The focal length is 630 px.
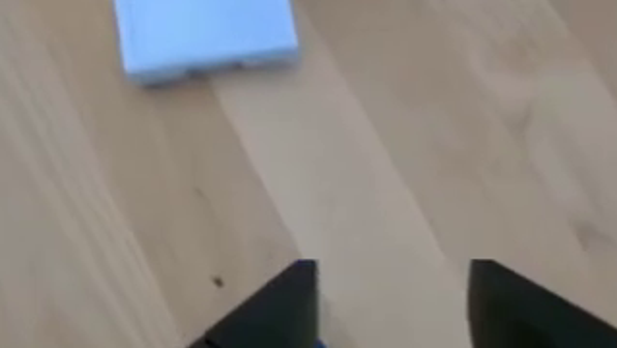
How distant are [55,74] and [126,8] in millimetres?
37

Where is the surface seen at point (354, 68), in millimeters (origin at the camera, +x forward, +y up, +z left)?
(245, 41, -18)

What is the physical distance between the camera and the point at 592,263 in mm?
230

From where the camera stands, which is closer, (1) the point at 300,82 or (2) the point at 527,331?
(2) the point at 527,331

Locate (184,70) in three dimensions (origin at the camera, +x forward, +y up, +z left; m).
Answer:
(0.225, 0.037, 0.044)

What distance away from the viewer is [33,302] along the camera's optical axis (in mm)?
212

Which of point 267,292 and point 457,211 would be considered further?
point 457,211

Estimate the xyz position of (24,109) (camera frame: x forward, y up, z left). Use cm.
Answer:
(23.0, 2.3, 10.3)

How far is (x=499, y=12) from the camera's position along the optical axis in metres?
0.257

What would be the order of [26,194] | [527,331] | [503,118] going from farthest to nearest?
1. [503,118]
2. [26,194]
3. [527,331]

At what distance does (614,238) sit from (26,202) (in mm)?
215

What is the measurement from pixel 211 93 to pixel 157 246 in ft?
0.197

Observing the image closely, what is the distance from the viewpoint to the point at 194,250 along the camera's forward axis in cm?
22.1

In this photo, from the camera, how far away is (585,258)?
9.08 inches

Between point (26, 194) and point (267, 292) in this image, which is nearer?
point (267, 292)

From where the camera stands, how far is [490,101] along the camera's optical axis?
0.246 metres

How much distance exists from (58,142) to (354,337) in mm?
126

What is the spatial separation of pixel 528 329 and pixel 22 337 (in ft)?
0.596

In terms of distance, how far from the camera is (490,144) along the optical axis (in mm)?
241

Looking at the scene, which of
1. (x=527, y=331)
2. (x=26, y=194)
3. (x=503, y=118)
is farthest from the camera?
(x=503, y=118)

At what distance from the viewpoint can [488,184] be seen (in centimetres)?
23.6

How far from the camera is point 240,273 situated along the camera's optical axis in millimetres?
220

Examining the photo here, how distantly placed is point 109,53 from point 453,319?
160 mm
